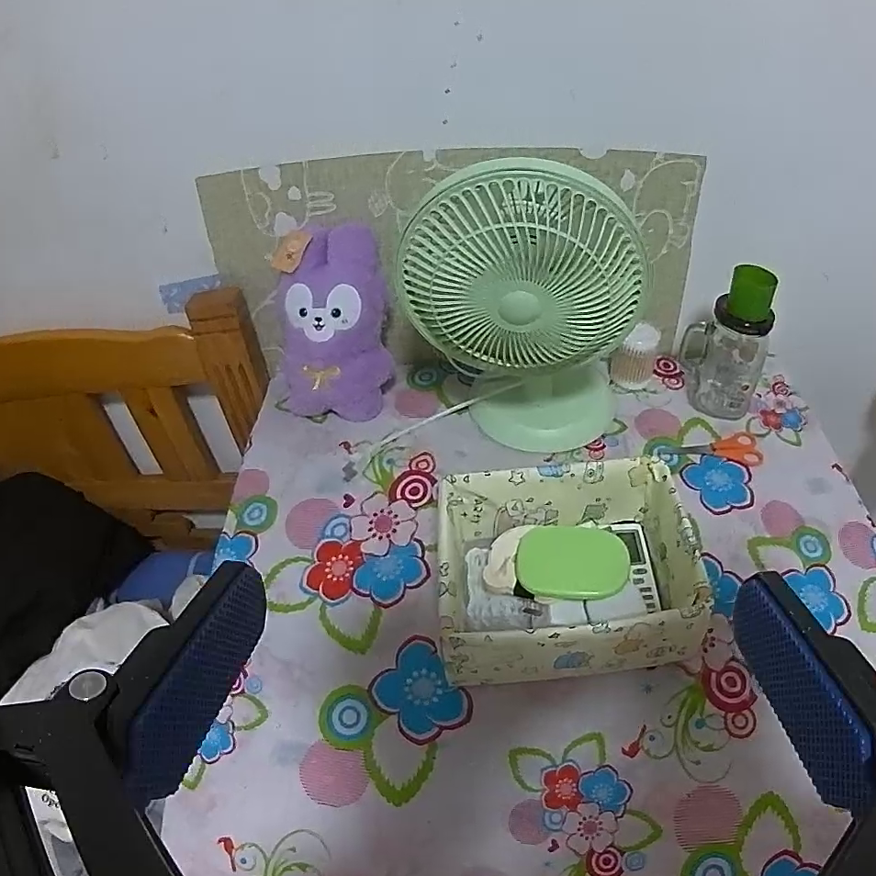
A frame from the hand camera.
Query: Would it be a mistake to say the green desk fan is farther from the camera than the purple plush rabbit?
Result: yes
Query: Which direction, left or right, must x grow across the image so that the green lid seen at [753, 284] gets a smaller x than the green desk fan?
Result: left
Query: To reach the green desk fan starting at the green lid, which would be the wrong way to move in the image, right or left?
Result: right
